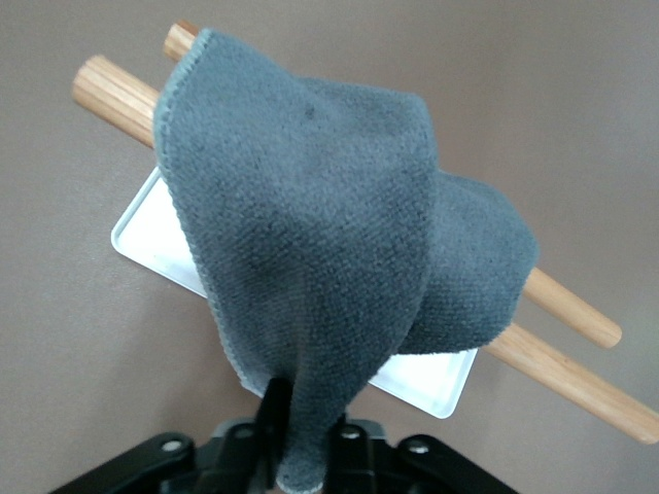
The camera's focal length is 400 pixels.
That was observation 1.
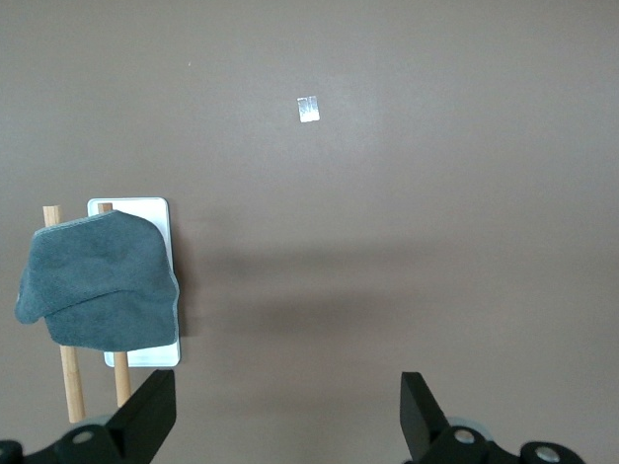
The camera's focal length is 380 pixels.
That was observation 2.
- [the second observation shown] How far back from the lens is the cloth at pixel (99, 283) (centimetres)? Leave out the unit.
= 40.0
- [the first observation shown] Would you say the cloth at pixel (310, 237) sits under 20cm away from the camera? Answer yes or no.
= Yes.
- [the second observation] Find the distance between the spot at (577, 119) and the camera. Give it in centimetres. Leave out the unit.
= 48.4
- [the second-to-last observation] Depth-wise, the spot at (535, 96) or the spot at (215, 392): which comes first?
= spot at (215, 392)
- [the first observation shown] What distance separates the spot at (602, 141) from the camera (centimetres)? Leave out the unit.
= 35.5
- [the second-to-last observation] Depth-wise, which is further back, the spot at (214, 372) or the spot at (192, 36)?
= spot at (214, 372)
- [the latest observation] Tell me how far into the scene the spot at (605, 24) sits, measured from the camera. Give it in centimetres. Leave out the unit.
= 46.5
